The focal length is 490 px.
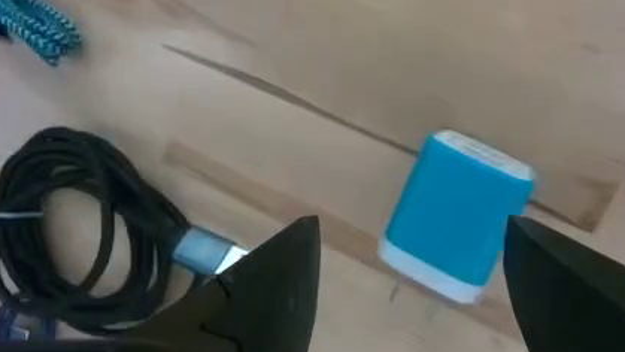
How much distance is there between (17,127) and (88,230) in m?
0.061

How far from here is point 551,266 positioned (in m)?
0.079

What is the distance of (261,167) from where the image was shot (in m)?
0.187

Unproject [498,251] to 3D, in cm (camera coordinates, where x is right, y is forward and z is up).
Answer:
(5.6, 14.1, -2.3)

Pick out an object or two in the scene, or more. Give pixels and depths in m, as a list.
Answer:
- small blue cube [455, 217]: 0.143 m

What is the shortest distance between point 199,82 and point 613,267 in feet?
0.527

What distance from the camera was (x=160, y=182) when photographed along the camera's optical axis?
0.210 meters

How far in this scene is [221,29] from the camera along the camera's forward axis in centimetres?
18.6

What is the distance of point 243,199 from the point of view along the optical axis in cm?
19.3

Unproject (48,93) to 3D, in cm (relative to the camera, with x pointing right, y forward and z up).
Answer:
(-11.7, 23.1, 3.7)

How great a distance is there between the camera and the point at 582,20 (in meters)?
0.131

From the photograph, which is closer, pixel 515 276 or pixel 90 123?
pixel 515 276

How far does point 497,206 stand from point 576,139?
32mm

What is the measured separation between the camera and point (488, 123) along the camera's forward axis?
5.82 inches

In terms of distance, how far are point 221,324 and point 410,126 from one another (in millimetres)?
112

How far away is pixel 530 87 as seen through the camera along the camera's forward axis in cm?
14.1

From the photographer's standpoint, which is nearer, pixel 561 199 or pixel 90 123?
pixel 561 199

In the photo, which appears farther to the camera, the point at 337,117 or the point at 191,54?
the point at 191,54
